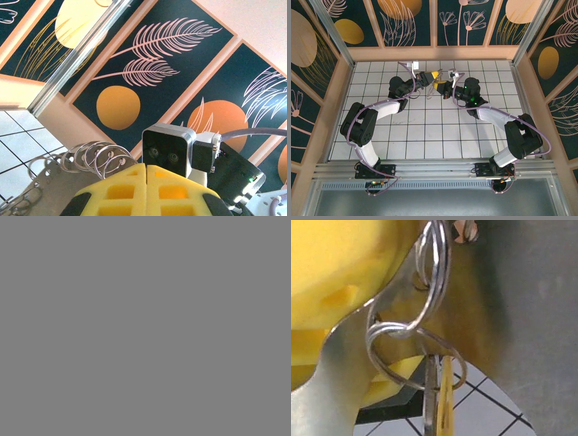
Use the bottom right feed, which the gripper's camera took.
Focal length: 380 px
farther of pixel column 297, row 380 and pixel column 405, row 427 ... pixel column 405, row 427
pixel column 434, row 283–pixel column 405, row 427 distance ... 51.4 cm
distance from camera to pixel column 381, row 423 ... 59.3 cm
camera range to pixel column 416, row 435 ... 52.3 cm
